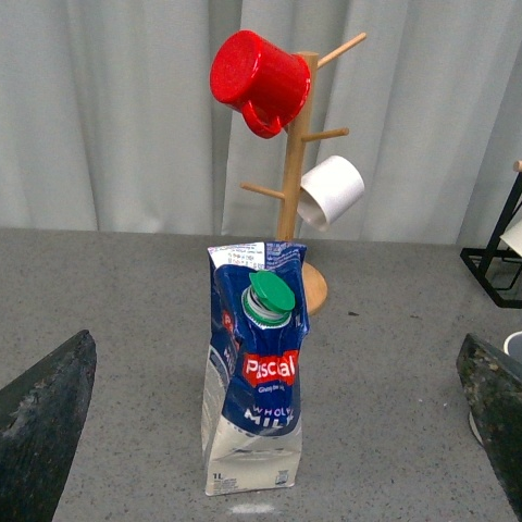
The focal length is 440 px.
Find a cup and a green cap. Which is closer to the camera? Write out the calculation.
Cup: pixel (261, 81), depth ≈ 38.1 cm
Green cap: pixel (275, 296), depth ≈ 25.3 cm
Depths: 25.3 < 38.1
Closer: green cap
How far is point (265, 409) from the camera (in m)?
0.258
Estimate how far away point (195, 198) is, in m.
0.663
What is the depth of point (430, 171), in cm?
64.6
